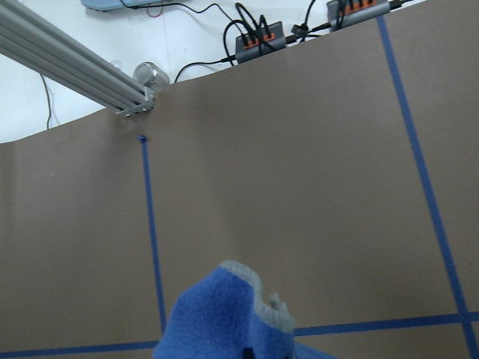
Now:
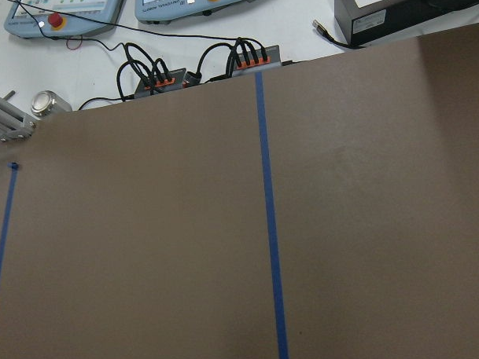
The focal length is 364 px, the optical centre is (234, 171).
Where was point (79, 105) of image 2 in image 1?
[175, 73]
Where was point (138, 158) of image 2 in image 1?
[266, 118]
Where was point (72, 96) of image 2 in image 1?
[166, 64]
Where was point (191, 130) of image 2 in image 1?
[317, 84]
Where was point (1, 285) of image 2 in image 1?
[158, 247]
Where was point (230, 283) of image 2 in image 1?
[386, 225]
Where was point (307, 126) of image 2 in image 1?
[445, 67]
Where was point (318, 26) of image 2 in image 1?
out of view
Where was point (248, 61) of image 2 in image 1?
[352, 5]
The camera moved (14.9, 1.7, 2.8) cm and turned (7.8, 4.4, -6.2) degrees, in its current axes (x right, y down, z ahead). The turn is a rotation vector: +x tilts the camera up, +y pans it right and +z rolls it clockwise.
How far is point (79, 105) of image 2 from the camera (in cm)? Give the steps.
Same point in image 1: (175, 73)
Lens distortion: small
Corrected for the turn = (175, 73) rotated by (-7.8, -4.4, 6.2) degrees = (156, 116)
Disparity in x = 156 - 79 = 77 px
Pixels from centre = 156 - 234 = -78 px
Depth = (focal length * move right - pixels from centre * move ahead) / disparity = (364 * 14.9 - (-78) * 2.8) / 77 = (5423.6 - (-218.4)) / 77 = 5642 / 77 = 73.3 cm
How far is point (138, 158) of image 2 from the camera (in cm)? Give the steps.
Same point in image 1: (266, 118)
Lens distortion: small
Corrected for the turn = (266, 118) rotated by (-7.8, -4.4, 6.2) degrees = (241, 170)
Disparity in x = 241 - 138 = 103 px
Pixels from centre = 241 - 234 = 7 px
Depth = (focal length * move right - pixels from centre * move ahead) / disparity = (364 * 14.9 - 7 * 2.8) / 103 = (5423.6 - 19.6) / 103 = 5404 / 103 = 52.5 cm
